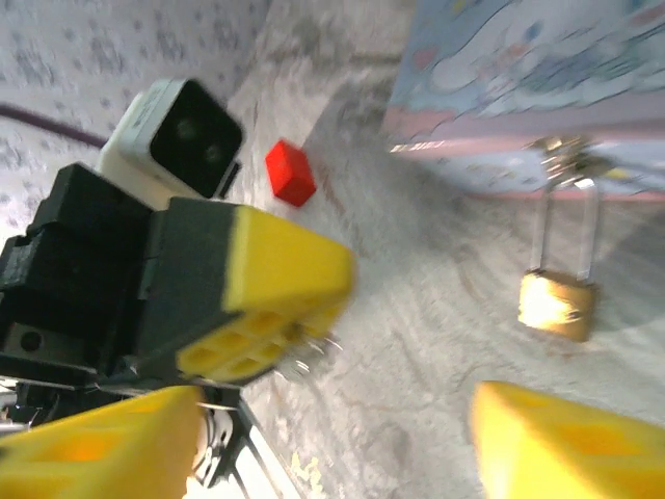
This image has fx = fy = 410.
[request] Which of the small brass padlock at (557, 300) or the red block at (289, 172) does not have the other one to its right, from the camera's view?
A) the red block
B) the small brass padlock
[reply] B
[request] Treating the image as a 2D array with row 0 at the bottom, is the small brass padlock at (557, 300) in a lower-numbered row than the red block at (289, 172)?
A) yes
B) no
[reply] A
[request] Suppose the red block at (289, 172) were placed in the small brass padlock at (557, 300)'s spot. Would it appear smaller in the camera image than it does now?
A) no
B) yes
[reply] A
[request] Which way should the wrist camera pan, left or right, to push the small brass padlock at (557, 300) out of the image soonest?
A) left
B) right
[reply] A
